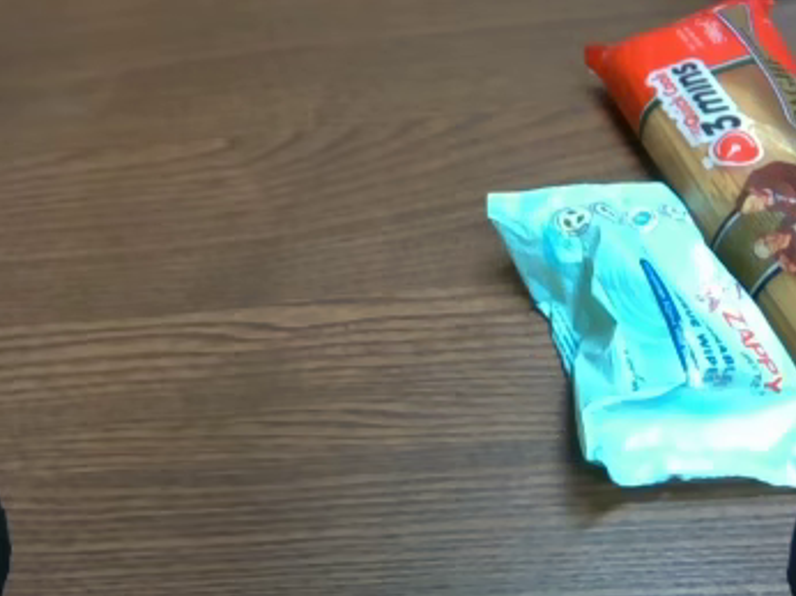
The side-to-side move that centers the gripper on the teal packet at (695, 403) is 0.10 meters to the right.
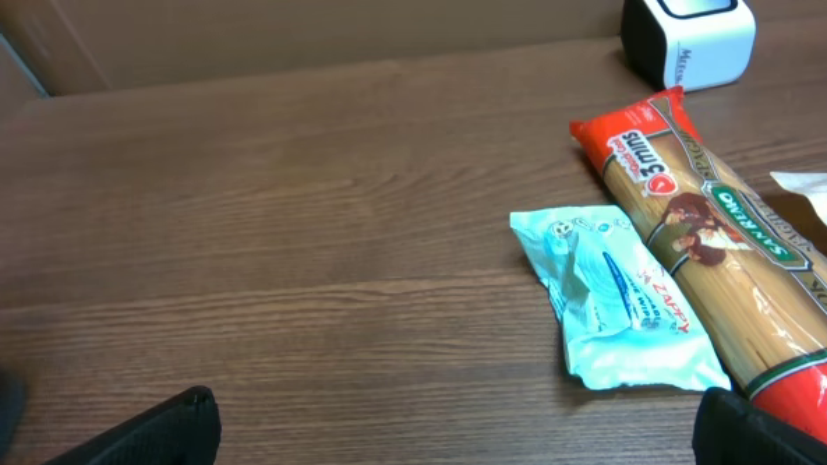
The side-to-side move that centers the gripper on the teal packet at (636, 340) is 0.10 meters to the right.
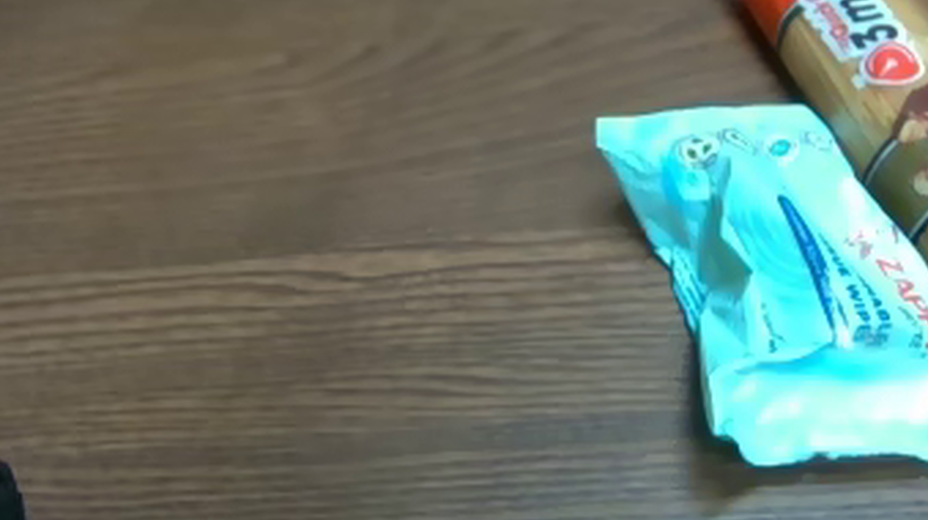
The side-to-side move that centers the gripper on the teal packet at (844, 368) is 0.10 meters to the right.
